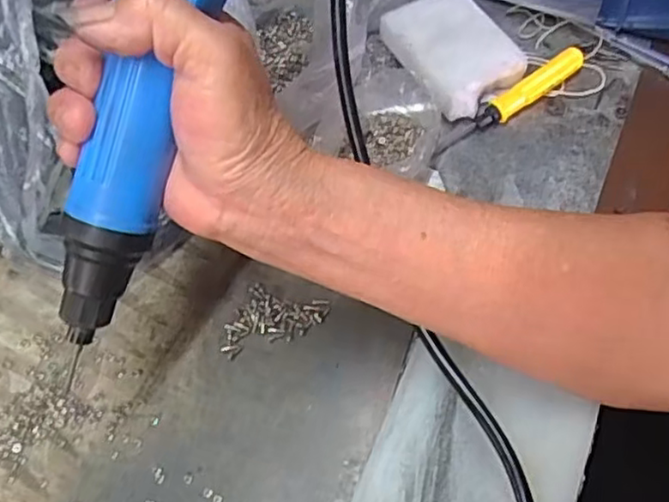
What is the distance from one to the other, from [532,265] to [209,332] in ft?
0.593

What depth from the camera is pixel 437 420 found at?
0.315 m

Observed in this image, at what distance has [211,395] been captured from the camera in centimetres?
34.6

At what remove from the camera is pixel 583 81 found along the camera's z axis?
1.326 feet

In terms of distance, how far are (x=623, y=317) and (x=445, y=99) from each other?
0.180 metres

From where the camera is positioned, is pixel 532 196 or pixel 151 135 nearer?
pixel 151 135

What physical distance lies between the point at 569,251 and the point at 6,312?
300 mm

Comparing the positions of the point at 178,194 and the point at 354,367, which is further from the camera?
the point at 354,367

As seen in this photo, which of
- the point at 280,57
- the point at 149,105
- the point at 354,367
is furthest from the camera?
the point at 280,57

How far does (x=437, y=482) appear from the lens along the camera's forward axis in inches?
11.94

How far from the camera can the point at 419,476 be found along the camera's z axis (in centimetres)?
30.5

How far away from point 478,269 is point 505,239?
16 millimetres

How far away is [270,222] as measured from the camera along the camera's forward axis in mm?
258

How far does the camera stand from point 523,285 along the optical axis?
0.263 metres

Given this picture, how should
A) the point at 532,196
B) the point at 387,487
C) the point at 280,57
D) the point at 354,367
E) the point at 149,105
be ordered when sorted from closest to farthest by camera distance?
the point at 149,105, the point at 387,487, the point at 354,367, the point at 532,196, the point at 280,57

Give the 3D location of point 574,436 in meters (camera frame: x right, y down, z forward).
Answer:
(0.112, 0.087, 0.305)

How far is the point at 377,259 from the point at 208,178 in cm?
7.2

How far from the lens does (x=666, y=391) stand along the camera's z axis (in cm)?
27.6

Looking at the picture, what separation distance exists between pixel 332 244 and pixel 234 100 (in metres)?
0.066

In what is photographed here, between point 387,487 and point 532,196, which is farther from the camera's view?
point 532,196

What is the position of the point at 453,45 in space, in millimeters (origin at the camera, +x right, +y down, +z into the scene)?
(73, -126, 405)

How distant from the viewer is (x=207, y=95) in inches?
9.22

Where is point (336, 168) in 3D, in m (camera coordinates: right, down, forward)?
(0.001, -0.032, 0.261)
